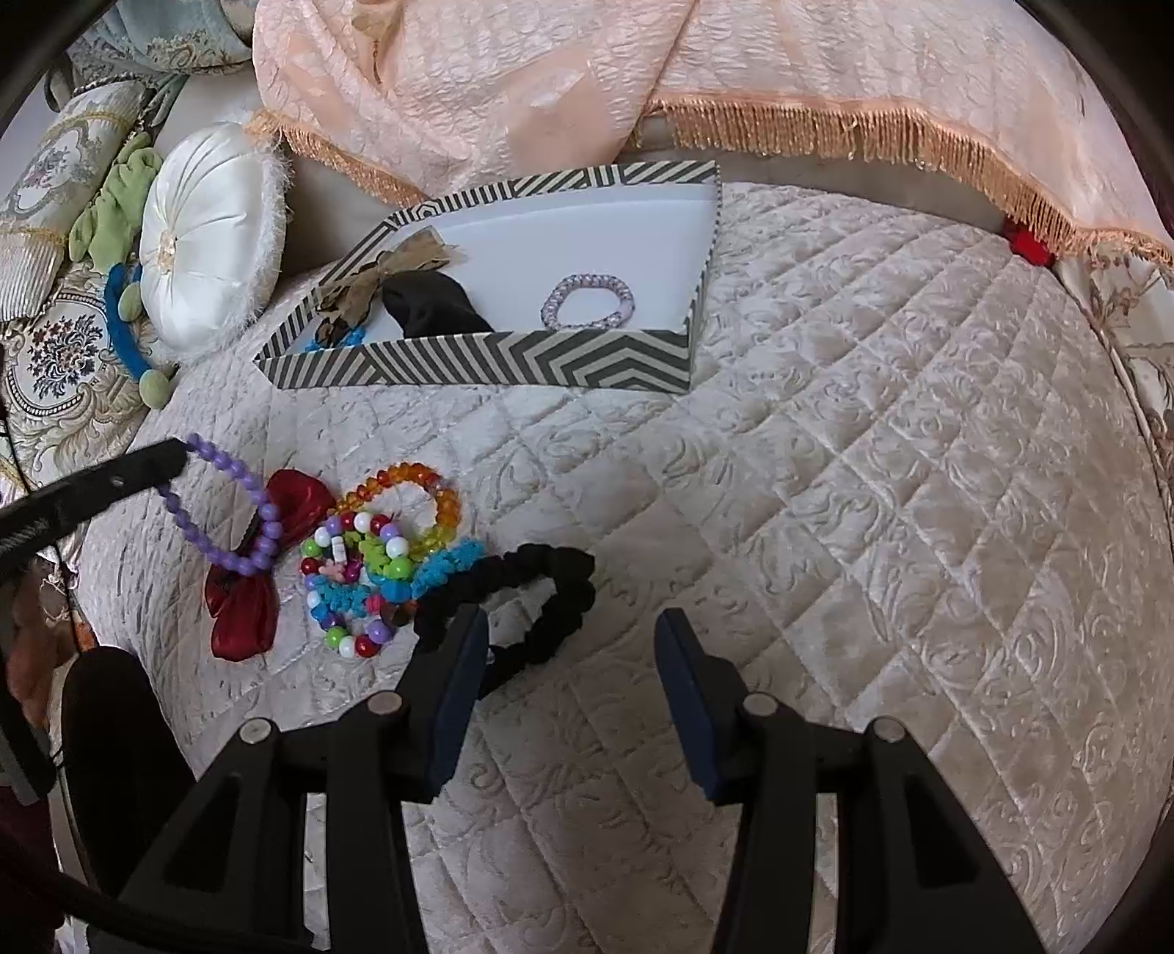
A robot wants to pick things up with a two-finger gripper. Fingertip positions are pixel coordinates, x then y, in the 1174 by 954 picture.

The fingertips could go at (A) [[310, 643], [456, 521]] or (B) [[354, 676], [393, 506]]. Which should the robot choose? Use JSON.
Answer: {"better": "B", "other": "slips"}

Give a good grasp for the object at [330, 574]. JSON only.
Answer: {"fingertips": [[390, 685], [409, 501]]}

